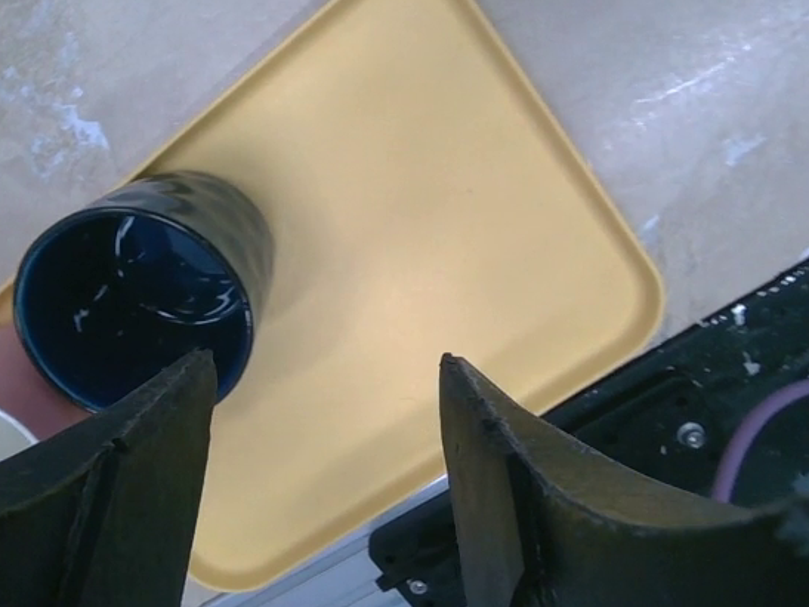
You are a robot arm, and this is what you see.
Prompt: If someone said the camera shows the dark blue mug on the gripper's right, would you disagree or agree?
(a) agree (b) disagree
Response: (b)

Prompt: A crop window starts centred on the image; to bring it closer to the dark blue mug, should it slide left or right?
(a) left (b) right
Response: (a)

